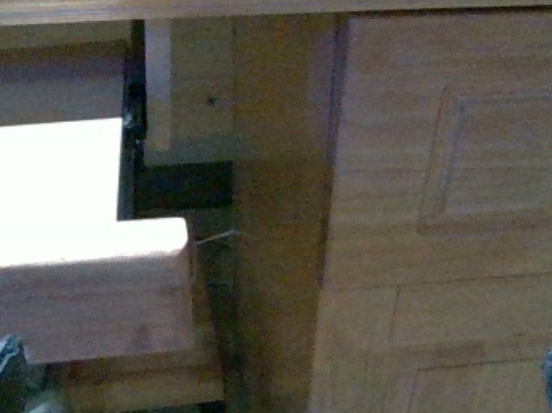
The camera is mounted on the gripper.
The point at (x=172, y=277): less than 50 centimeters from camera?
Yes.

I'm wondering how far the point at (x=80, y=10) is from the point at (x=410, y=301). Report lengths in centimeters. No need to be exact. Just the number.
31

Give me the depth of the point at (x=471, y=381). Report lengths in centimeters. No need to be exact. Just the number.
54

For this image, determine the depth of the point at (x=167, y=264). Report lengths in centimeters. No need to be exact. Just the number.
21

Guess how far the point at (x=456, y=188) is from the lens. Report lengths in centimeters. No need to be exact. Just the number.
43

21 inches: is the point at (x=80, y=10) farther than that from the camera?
No.

